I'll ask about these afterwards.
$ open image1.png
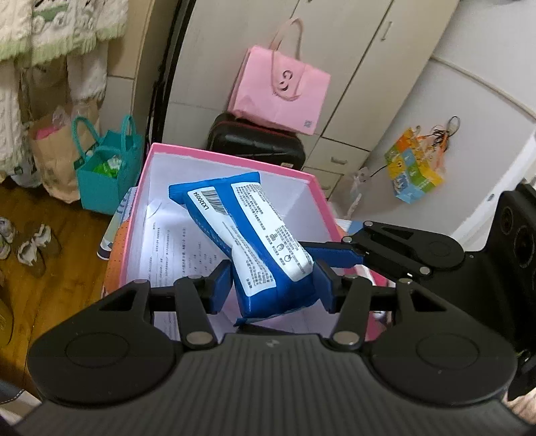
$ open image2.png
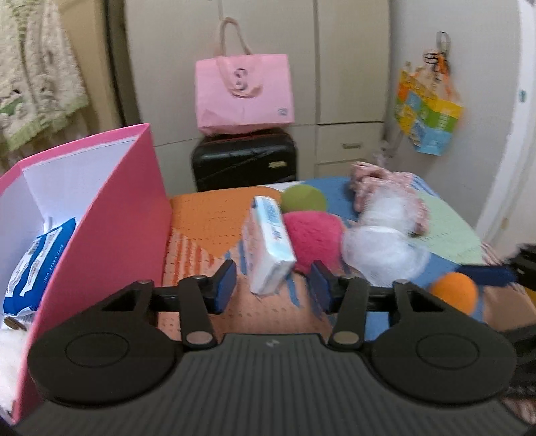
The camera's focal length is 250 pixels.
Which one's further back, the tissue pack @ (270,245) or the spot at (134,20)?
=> spot at (134,20)
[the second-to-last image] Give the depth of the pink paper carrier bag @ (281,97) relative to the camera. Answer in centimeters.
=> 82.2
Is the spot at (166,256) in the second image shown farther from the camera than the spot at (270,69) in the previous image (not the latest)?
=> nope
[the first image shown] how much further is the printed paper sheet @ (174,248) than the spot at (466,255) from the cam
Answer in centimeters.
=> 15.1
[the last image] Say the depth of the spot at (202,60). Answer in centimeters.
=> 75.5
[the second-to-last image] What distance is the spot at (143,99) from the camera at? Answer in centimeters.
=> 97.1
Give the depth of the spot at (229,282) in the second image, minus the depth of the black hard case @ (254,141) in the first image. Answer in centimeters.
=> -71.2
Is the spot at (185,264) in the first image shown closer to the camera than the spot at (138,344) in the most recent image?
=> nope
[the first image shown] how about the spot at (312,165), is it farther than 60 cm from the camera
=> yep
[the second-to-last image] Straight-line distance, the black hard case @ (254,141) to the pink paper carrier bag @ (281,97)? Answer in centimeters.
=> 18.4
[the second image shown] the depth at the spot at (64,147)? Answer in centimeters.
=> 20.1
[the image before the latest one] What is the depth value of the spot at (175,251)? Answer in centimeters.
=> 28.5
